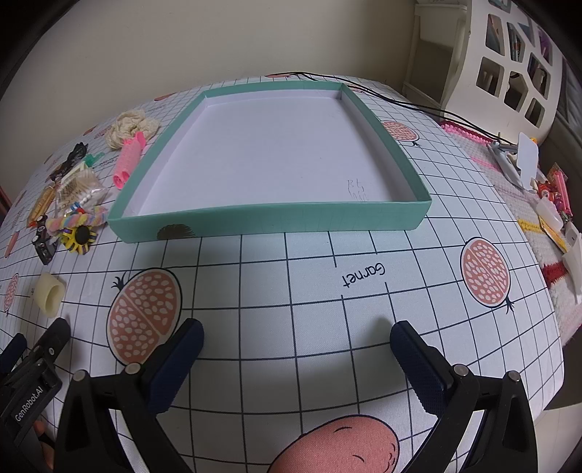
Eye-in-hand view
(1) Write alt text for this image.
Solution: Black robot gripper fingers over a fruit-patterned tablecloth, facing an empty white tray with a teal rim.
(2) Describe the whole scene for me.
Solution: A white tray with a teal rim sits on a table covered by a white cloth with a dark grid and fruit drawings. Small colorful items are gathered to the left of the tray, and more clutter lies off to the right. Black gripper fingers reach in from the lower part of the view.
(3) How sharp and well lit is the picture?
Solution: Fairly sharp, with soft, even light
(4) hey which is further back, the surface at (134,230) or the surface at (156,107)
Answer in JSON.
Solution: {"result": "surface at (156,107)"}
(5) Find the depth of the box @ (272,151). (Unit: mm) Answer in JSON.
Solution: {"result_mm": 199}
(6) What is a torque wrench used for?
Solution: It tightens a bolt or nut to a set amount of twisting force.
